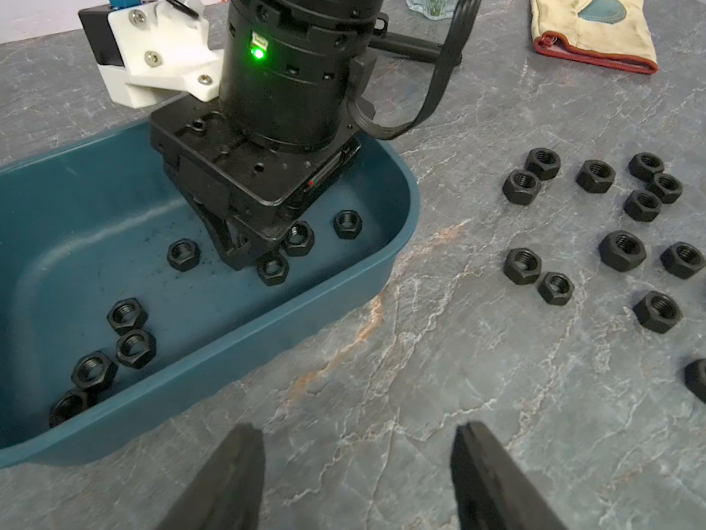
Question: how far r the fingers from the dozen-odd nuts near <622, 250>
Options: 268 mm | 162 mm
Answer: 268 mm

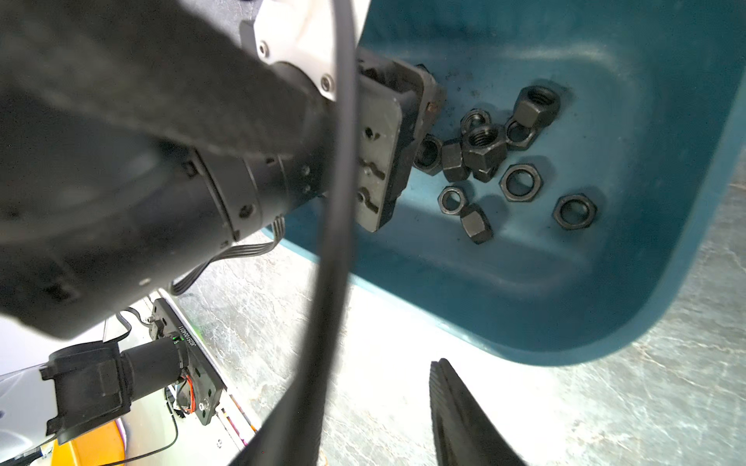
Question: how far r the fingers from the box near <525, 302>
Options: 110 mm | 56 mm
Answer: 110 mm

